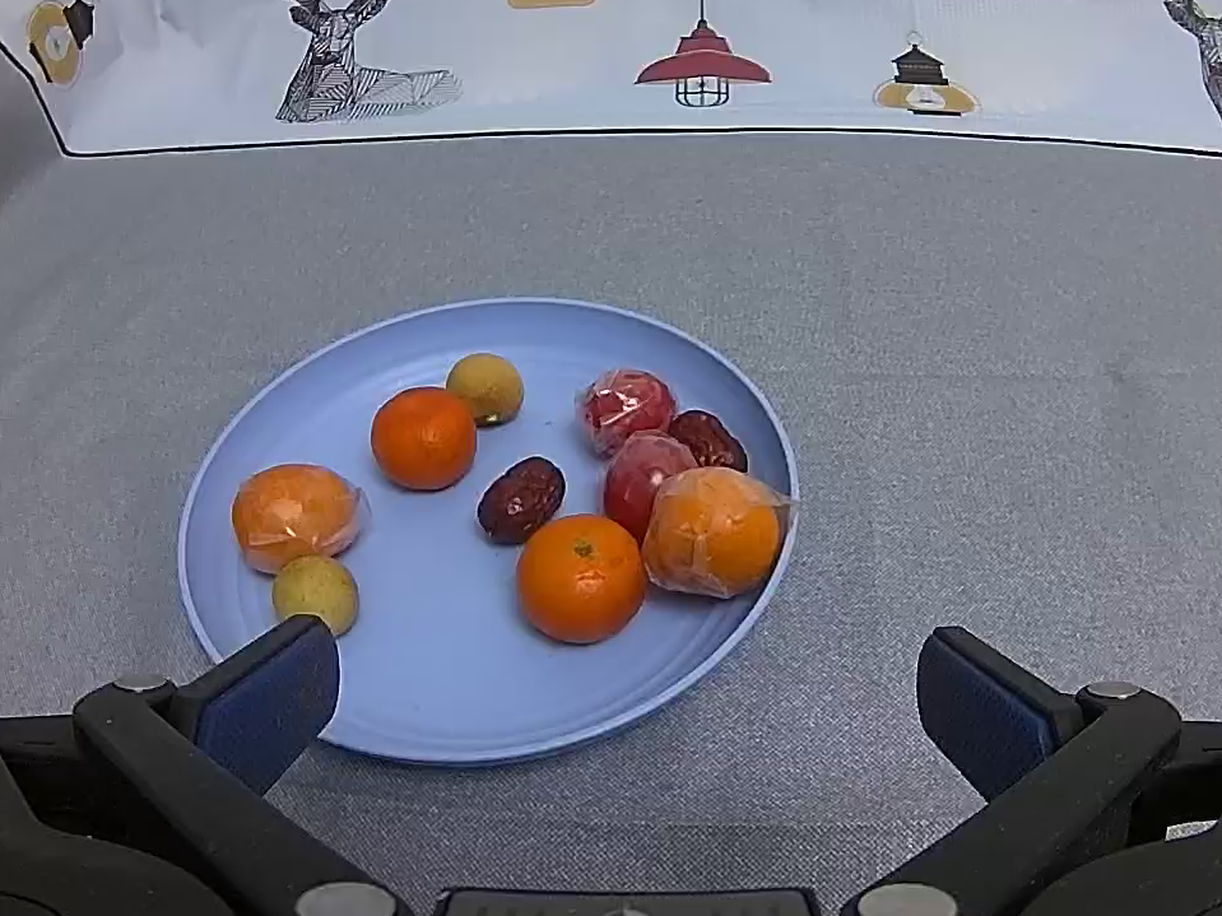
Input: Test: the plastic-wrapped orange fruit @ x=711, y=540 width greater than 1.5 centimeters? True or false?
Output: True.
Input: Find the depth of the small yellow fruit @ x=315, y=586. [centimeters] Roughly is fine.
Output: 27 centimeters.
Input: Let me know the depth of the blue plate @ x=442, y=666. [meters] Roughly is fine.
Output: 0.28 meters.
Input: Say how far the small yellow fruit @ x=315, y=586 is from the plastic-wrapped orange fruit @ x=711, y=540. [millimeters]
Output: 119 millimeters.
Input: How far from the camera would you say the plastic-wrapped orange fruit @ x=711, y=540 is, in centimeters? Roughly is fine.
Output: 26 centimeters.
